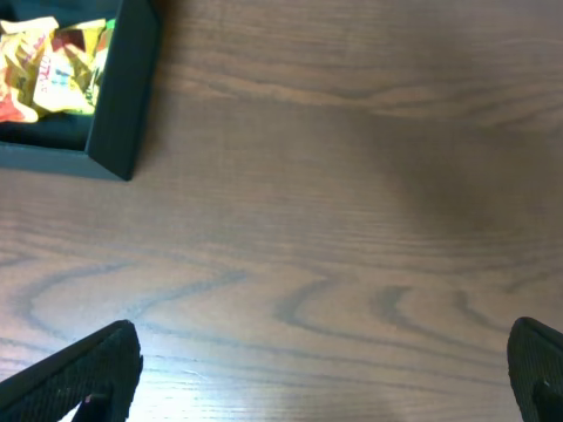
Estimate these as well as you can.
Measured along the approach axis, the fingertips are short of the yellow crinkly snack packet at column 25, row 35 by 31 centimeters.
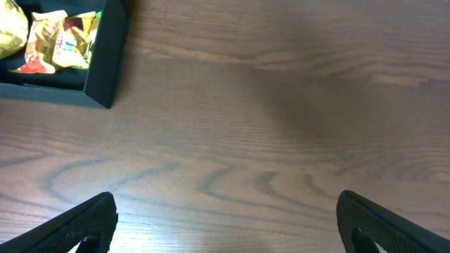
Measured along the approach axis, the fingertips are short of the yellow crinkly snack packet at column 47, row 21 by 31 centimeters.
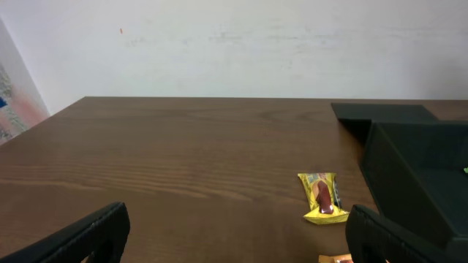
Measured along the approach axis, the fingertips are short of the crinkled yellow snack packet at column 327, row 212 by 13 centimeters.
